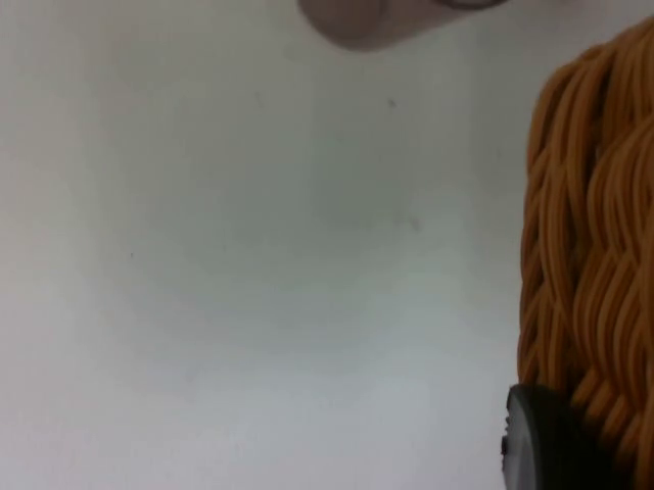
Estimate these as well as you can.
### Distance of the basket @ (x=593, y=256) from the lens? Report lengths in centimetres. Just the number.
9.4

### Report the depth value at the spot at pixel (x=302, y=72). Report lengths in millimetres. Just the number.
288

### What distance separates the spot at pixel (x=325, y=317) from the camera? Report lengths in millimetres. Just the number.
304

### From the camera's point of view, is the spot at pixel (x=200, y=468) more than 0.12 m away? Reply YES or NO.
YES

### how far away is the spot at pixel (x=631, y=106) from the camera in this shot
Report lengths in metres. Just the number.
0.092

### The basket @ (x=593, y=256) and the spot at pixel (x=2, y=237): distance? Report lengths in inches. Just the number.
9.1

